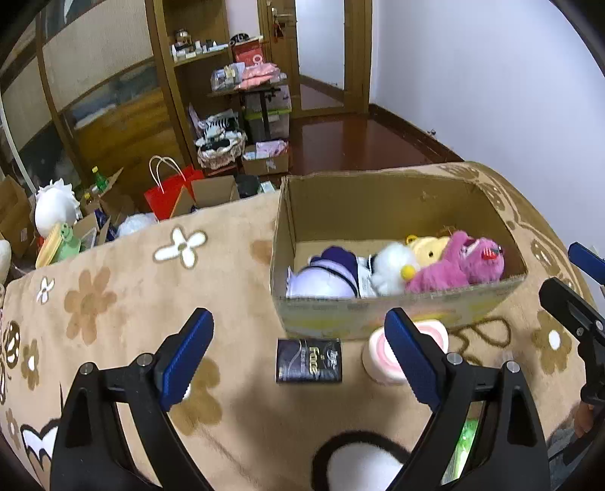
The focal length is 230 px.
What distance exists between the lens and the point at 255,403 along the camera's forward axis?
195 mm

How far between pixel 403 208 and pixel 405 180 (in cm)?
4.1

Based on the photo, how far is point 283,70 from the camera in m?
1.37

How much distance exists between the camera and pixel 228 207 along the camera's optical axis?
38.8 cm

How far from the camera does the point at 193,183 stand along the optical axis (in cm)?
75.6

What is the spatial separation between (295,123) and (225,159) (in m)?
0.94

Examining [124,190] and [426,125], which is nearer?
[124,190]

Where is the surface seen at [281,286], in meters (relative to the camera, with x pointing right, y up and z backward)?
(-0.015, -0.032, -0.190)

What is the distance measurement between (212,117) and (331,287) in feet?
4.21

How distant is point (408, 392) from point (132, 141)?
4.870 feet

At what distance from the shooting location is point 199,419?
179 mm

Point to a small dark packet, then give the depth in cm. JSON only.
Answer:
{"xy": [309, 361], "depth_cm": 20.2}

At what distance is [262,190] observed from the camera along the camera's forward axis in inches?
38.48

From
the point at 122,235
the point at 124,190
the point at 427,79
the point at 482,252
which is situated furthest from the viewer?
the point at 427,79

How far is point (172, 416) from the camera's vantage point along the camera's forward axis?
0.18 metres

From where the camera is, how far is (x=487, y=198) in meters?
0.20

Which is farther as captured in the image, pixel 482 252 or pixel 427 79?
pixel 427 79

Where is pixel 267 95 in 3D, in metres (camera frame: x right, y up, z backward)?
(-0.162, 0.770, -0.999)
